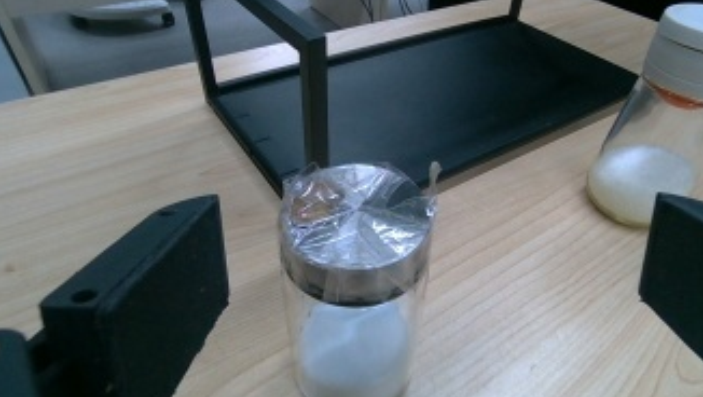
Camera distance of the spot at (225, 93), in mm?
Around 419 millimeters.
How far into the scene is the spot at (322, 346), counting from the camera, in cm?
Around 18.3 centimeters.
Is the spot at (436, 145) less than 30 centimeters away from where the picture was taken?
No.
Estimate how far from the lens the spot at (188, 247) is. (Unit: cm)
Around 8.0 centimeters.
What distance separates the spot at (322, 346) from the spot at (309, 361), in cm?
Around 1.8 centimeters.
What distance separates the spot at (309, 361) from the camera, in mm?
Around 196 millimeters.
